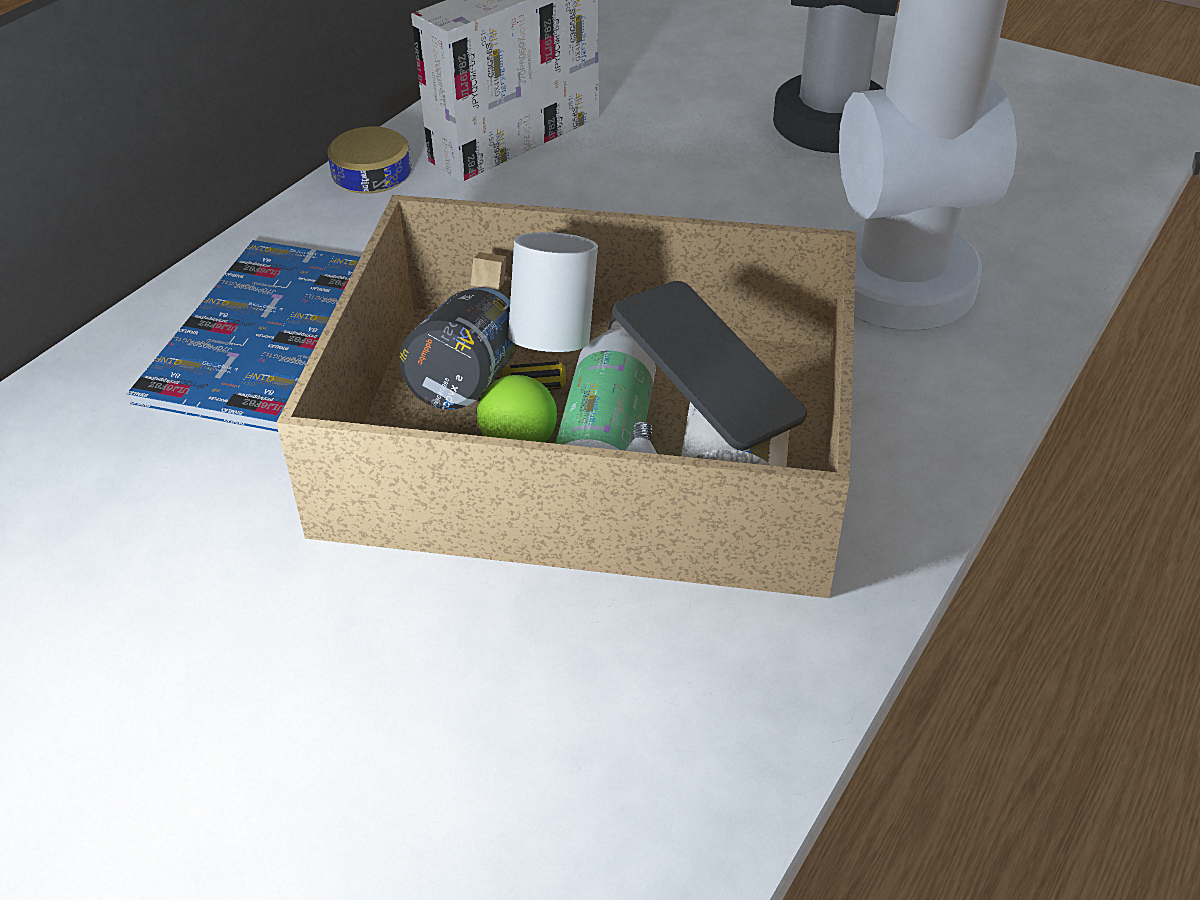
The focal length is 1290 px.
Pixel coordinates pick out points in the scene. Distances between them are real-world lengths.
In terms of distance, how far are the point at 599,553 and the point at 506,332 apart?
216 millimetres

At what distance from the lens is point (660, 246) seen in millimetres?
1107

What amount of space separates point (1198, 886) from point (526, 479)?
1308mm

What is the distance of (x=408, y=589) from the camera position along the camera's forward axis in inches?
37.53

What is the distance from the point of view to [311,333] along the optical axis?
115.7 cm

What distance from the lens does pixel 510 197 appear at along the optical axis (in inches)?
52.73

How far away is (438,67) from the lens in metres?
1.288

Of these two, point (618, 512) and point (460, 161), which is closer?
point (618, 512)

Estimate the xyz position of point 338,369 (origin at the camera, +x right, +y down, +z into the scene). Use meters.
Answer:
(-0.204, -0.063, 1.005)

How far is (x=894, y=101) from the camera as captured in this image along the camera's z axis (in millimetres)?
1067

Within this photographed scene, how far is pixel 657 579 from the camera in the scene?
95.8cm

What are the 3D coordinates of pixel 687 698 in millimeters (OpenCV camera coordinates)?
(60, 170, 880)

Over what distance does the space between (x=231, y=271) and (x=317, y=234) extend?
4.13 inches

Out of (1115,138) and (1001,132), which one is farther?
(1115,138)

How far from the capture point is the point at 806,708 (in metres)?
0.873

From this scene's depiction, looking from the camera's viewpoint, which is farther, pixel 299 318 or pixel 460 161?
pixel 460 161

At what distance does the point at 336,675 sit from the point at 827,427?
44.2 centimetres
